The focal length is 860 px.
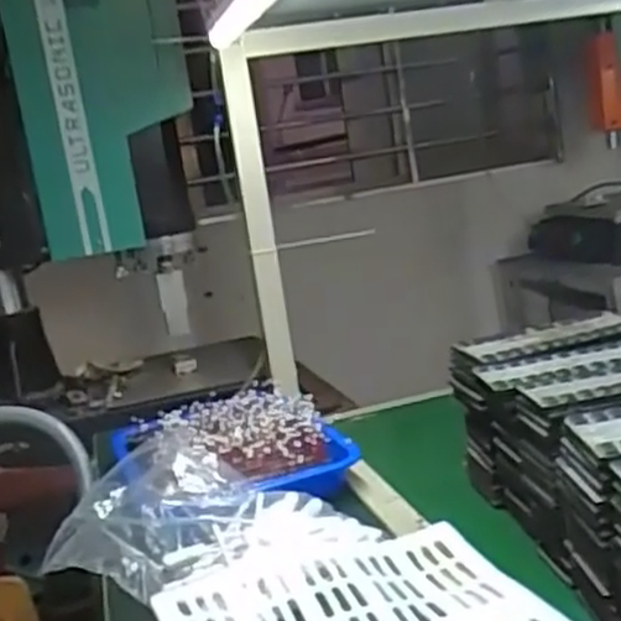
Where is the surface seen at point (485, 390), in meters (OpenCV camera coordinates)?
(0.172, 0.078, 0.841)

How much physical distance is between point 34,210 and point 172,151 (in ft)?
0.931

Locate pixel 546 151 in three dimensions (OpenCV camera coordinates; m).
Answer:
(0.669, -0.452, 2.437)

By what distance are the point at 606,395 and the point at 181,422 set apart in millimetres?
599

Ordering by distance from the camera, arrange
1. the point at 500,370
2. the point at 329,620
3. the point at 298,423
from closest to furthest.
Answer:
the point at 329,620, the point at 500,370, the point at 298,423

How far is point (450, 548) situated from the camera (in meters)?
0.808

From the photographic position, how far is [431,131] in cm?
248.5

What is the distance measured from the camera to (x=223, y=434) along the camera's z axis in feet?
3.460

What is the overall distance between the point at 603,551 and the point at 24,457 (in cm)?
110.4

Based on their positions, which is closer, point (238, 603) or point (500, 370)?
point (238, 603)

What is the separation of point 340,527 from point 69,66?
38.07 inches

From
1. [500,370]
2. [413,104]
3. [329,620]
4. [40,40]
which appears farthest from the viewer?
[413,104]

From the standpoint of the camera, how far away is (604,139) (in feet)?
7.609

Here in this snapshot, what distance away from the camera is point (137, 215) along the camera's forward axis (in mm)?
1552

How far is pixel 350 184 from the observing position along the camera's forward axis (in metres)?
2.331

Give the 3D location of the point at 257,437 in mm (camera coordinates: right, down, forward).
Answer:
(-62, 149, 1014)

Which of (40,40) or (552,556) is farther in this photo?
(40,40)

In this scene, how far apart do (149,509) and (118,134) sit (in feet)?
2.726

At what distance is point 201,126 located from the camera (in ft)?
6.897

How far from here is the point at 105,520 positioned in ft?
2.915

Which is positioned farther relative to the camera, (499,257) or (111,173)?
(499,257)

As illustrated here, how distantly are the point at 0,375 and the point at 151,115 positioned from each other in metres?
0.542

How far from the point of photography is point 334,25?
1294 mm
